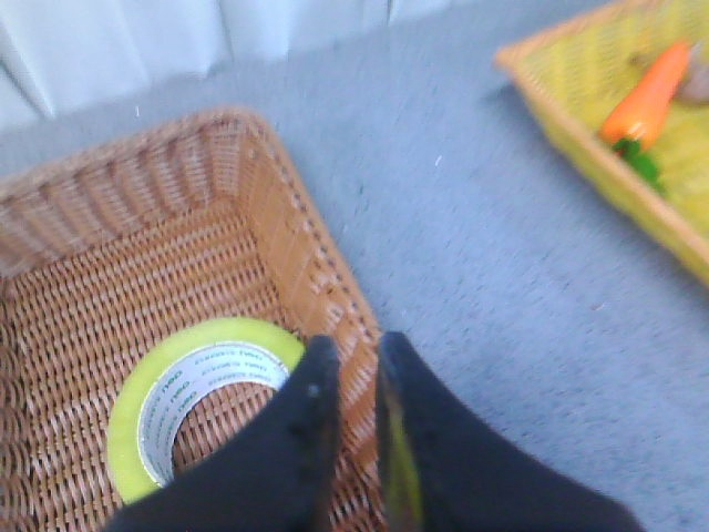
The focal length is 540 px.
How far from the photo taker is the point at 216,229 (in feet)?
1.307

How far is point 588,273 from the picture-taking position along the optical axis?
0.387m

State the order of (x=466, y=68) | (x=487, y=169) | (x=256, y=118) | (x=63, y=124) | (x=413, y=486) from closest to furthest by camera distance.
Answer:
(x=413, y=486)
(x=256, y=118)
(x=487, y=169)
(x=63, y=124)
(x=466, y=68)

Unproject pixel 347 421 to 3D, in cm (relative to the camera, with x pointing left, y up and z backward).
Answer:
(0.5, -10.3, -31.6)

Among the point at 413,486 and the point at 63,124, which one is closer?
the point at 413,486

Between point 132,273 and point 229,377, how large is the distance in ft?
0.390

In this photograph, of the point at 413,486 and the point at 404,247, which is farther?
the point at 404,247

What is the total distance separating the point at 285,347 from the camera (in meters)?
0.291

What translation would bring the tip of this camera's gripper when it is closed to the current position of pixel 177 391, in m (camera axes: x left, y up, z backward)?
(0.096, -0.047, -0.181)

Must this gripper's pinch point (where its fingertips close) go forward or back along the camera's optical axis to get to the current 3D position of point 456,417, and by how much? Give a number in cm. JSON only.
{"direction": "back", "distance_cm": 3.9}

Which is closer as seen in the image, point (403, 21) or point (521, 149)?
point (521, 149)

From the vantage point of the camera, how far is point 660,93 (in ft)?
1.389

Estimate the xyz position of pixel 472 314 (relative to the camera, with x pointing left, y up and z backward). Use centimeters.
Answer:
(-8.0, -4.8, -37.2)

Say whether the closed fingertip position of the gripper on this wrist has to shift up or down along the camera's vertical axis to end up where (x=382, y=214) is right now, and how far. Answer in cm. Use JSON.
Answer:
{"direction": "up", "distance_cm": 5.6}

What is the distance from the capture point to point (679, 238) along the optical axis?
0.332 metres

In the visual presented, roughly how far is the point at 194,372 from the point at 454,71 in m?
0.366

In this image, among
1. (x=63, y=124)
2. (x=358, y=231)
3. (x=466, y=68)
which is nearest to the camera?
(x=358, y=231)

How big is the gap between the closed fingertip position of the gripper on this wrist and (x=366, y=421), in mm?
195

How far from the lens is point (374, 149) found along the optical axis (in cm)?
46.3

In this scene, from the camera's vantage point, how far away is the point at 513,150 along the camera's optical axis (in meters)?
0.457

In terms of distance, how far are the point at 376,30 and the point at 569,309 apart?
34.3 cm

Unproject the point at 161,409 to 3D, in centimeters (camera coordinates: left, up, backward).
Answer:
(10.1, -8.6, -28.6)

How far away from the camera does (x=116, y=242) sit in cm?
39.5

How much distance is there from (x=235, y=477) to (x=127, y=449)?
0.770ft

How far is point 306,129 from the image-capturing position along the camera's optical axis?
478 mm

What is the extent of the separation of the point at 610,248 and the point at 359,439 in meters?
0.231

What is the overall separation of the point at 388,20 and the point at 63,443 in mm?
466
